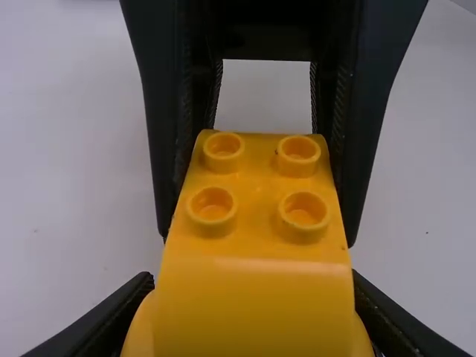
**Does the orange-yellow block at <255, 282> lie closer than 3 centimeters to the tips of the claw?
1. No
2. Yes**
1. No

